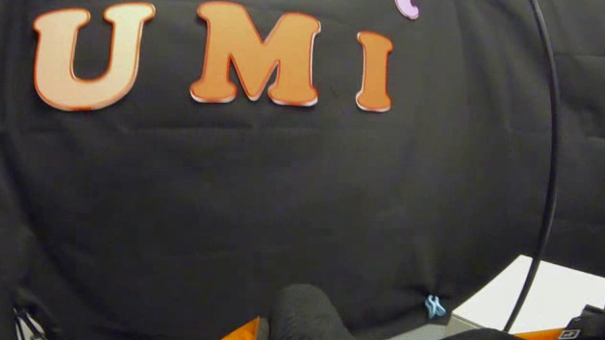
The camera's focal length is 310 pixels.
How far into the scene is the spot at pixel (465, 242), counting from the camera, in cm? Approx. 105.1 cm.
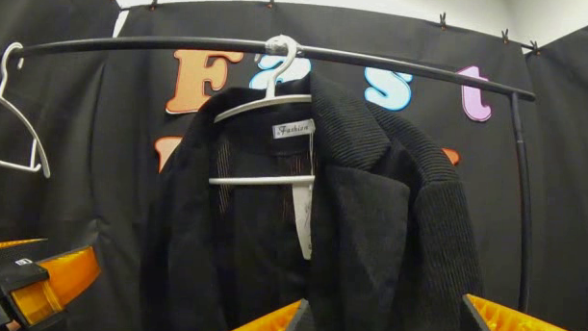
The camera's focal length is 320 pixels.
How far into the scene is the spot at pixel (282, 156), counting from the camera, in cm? Approx. 34.6 cm.
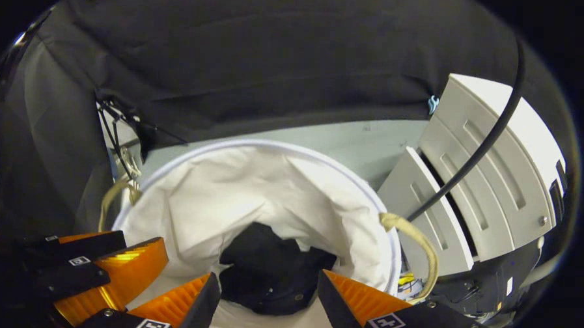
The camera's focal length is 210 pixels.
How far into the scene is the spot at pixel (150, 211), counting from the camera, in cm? Approx. 29.5 cm.
